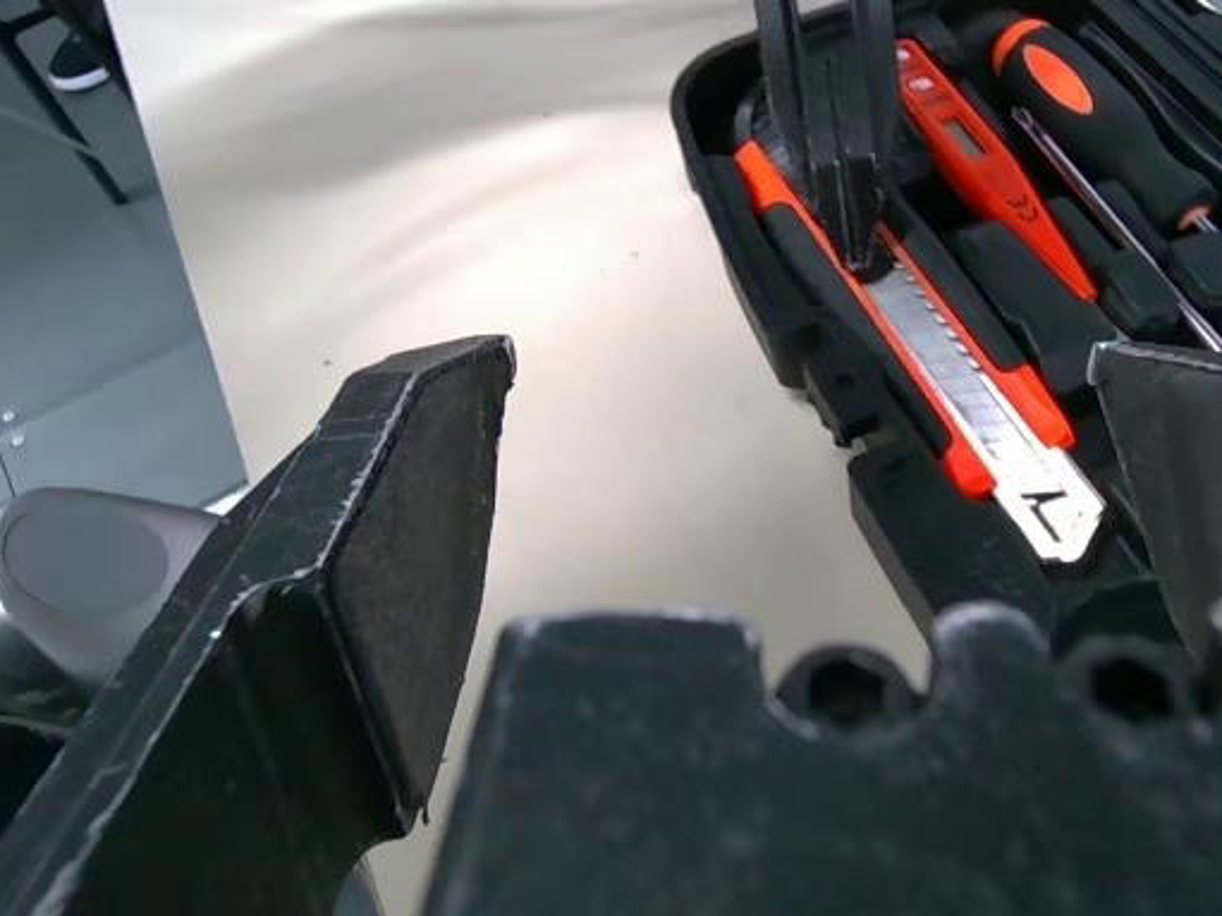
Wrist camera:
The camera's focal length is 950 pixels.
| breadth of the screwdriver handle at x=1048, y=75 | 25 mm. |
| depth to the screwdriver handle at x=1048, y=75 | 270 mm. |
